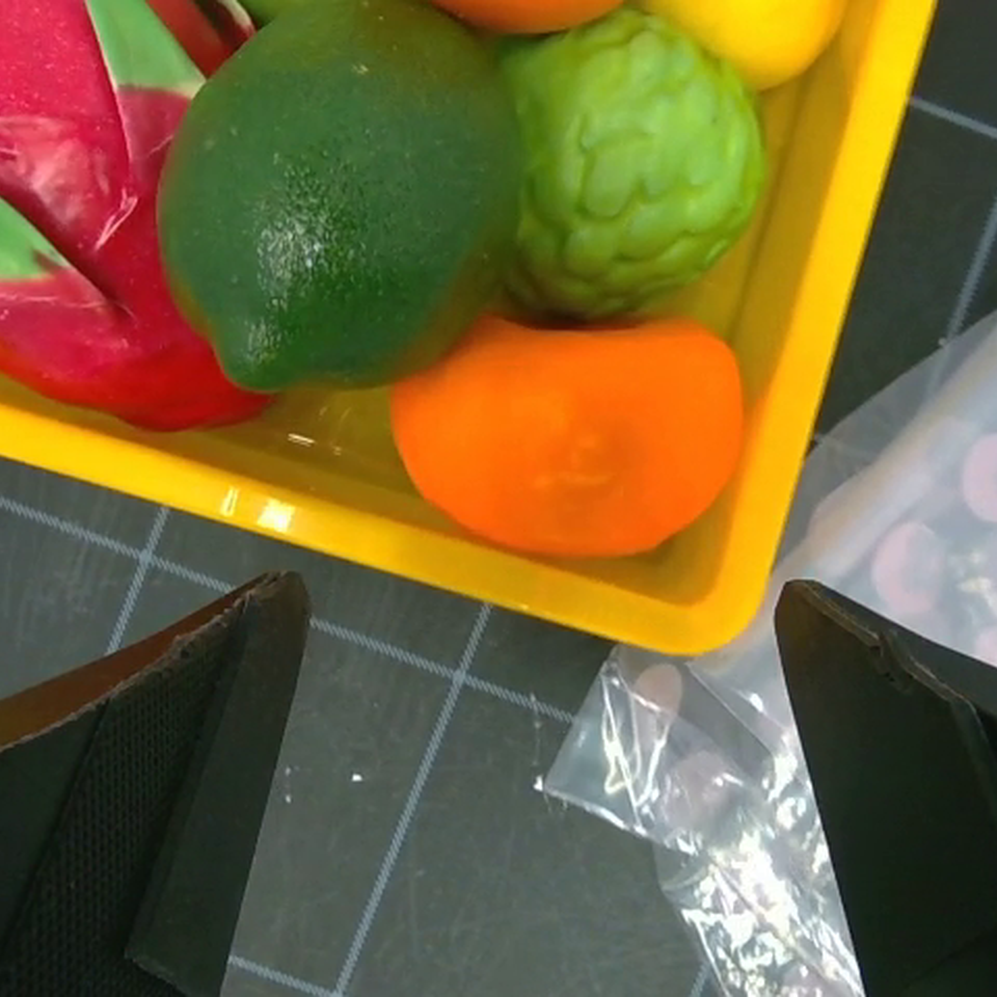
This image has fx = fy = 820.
**Question:** If the avocado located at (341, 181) were shoved to the right across the picture, would it head toward the middle or the edge?
**Answer:** the middle

**Question:** Name the side of the orange located at (582, 441) where the avocado isn't, right or left.
**Answer:** right

